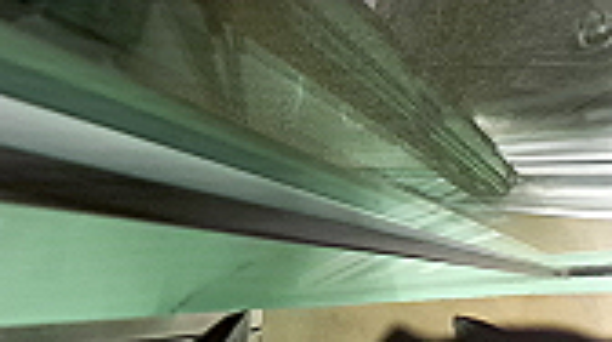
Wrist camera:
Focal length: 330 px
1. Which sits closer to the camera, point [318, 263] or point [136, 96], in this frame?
Point [136, 96]
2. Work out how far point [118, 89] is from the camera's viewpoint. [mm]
88 millimeters
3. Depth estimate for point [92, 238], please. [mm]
86 millimeters
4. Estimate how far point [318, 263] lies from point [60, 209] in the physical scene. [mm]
109 millimeters
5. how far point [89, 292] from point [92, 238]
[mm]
19 millimeters
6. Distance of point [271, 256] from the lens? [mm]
132 millimeters
